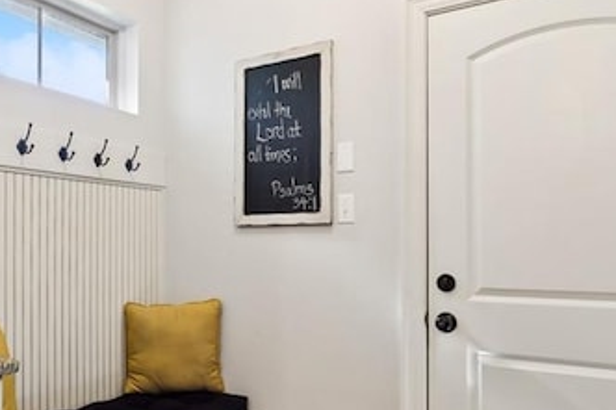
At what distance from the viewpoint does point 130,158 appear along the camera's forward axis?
2.42 metres

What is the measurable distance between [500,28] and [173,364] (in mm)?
1721

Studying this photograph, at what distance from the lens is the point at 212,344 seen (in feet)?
7.70

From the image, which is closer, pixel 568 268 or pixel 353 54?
pixel 568 268

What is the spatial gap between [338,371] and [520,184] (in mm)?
929

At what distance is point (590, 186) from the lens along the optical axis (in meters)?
1.92

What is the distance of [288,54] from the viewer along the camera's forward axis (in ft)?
7.88

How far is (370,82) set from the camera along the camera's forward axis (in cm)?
226

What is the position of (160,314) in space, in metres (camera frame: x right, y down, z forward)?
(-0.64, 0.47, 2.33)

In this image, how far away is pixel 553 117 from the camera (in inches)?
77.8

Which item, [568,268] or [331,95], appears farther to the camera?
[331,95]

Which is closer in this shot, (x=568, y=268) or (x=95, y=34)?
(x=568, y=268)

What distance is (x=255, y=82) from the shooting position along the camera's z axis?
2.46 meters

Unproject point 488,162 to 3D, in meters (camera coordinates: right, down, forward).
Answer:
(0.58, -0.13, 2.04)

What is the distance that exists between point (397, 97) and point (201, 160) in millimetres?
900

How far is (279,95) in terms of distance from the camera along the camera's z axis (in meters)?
2.41

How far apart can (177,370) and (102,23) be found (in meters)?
1.58

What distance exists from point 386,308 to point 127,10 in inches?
67.4

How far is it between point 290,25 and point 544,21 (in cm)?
93

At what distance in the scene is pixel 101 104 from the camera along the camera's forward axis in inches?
91.0

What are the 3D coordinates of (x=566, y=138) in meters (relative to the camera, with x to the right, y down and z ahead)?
(0.78, -0.20, 1.96)
